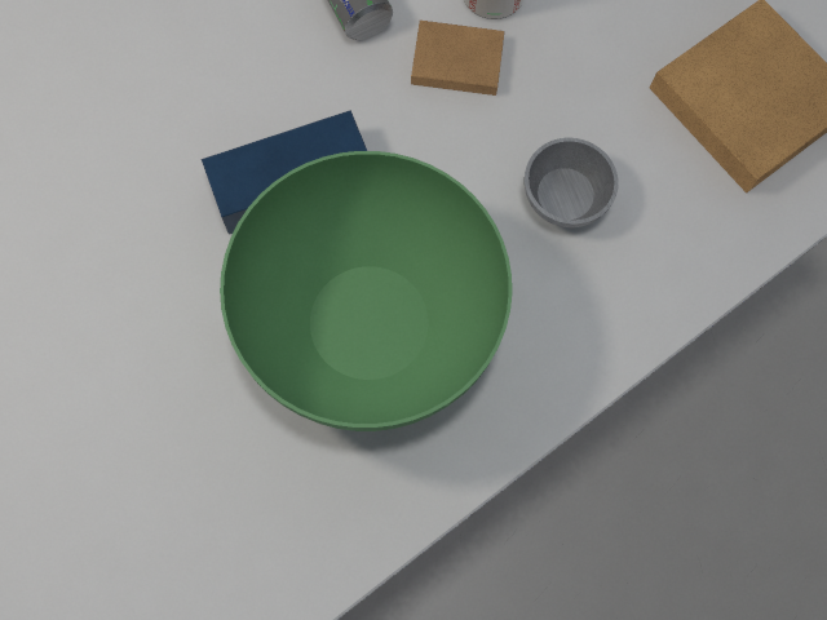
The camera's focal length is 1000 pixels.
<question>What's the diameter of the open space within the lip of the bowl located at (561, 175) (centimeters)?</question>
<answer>8.1</answer>
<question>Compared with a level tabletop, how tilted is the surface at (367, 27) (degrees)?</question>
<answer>90</answer>
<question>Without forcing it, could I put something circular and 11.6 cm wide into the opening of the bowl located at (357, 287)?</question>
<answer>Yes.</answer>
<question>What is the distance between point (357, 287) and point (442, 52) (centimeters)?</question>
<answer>25.6</answer>
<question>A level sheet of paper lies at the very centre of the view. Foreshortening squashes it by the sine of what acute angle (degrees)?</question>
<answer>73</answer>
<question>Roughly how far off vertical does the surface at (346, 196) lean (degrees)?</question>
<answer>27</answer>
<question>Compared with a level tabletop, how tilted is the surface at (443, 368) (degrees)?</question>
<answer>48</answer>
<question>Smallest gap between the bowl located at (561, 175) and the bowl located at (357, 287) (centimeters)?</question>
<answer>7.8</answer>
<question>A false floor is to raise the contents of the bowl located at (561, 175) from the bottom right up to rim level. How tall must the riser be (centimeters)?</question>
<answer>3.2</answer>
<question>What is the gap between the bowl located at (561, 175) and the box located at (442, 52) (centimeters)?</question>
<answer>8.3</answer>
